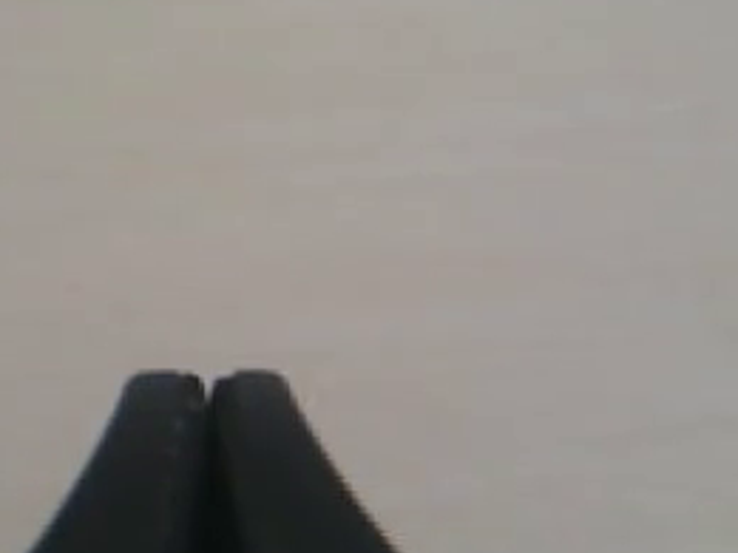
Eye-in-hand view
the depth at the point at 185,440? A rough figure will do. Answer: Looks like 10 centimetres.
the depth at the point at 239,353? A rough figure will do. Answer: Looks like 39 centimetres.
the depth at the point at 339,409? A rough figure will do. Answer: Looks like 38 centimetres.
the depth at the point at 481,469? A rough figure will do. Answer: Looks like 37 centimetres.
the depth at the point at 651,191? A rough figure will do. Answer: Looks like 46 centimetres.
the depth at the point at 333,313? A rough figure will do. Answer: Looks like 41 centimetres.
